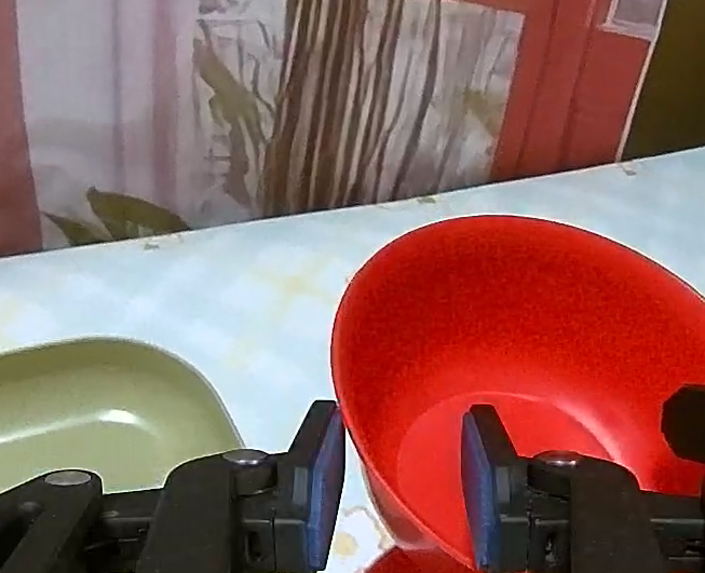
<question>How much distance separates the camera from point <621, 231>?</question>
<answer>461 millimetres</answer>
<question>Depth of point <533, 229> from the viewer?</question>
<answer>215 millimetres</answer>
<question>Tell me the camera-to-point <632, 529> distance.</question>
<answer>84 millimetres</answer>
